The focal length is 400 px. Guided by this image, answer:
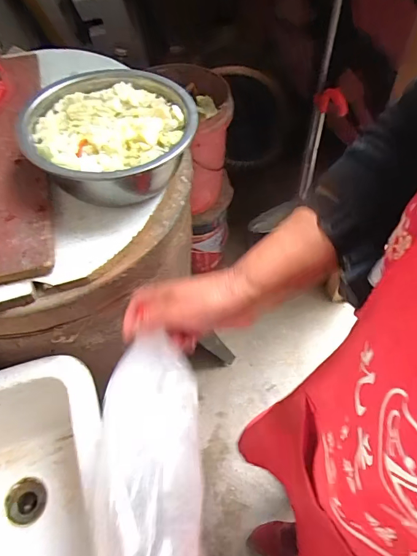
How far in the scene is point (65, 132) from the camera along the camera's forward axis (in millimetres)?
529

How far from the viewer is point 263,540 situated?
3.209 ft

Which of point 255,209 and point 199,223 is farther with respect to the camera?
point 255,209

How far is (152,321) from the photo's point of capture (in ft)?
1.265

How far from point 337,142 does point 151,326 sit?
88.3cm

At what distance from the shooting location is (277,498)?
3.544 ft

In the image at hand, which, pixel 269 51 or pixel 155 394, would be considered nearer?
pixel 155 394

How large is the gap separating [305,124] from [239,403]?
105.0cm

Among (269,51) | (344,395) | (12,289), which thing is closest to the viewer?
(344,395)

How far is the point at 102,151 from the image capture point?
0.503 meters

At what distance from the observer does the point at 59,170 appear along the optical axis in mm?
460

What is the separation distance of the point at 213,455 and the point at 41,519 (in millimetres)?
615

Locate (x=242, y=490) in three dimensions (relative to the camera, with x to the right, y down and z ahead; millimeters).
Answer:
(94, 593, 1091)

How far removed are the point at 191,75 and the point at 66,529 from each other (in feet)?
3.509

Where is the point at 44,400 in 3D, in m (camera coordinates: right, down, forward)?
(-0.247, 0.185, 0.591)

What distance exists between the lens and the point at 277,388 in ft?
4.068

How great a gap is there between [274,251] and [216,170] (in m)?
0.824

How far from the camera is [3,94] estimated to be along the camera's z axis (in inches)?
25.11

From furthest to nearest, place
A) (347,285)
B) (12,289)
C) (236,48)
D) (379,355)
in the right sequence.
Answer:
(236,48)
(12,289)
(347,285)
(379,355)

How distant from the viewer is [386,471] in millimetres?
202

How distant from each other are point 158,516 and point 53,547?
16.59 inches

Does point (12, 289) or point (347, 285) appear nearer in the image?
point (347, 285)

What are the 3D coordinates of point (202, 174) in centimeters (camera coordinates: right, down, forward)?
(-1.7, -28.7, 110.4)
